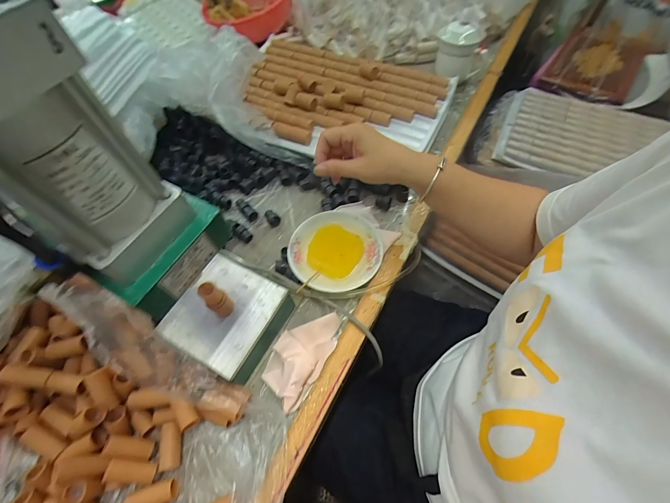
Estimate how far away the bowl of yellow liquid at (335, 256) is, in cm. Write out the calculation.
Edge pixels: (287, 251), (383, 251)
Actual size ≈ 14.3 cm
Size in pixels = 383 - 287 = 96 px
Focal length ≈ 310 px
Distance from the camera = focal length × actual size / size in pixels = 310 × 14.3 / 96 = 46.2 cm
